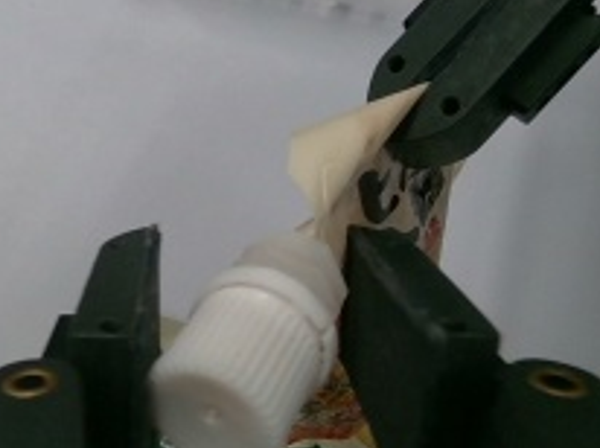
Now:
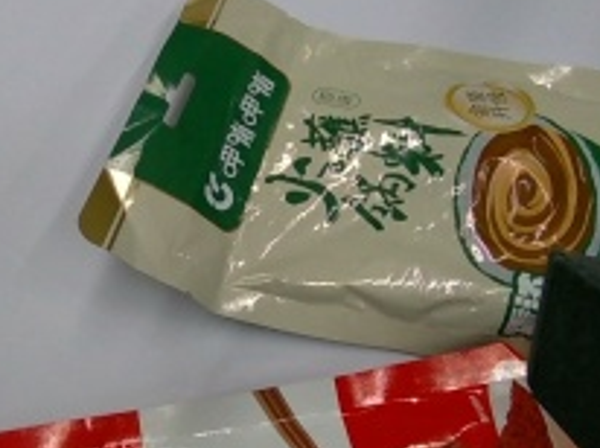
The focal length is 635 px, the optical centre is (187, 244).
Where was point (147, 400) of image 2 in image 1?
out of view
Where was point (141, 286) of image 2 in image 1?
out of view
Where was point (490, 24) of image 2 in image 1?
hidden
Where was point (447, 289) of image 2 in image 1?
out of view
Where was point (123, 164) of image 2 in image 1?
out of view
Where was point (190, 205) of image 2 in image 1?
out of view
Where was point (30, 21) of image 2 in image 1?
out of view
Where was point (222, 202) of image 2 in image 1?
out of view
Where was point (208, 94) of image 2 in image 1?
hidden
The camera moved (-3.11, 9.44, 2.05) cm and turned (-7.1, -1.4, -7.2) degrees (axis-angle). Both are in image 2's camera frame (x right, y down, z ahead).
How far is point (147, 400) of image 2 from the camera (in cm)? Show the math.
Match in image 1: out of view, so can't triangulate
Depth by eye ≈ 19.3 cm
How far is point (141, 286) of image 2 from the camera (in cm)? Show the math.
Match in image 1: out of view, so can't triangulate
Depth by eye ≈ 20.9 cm
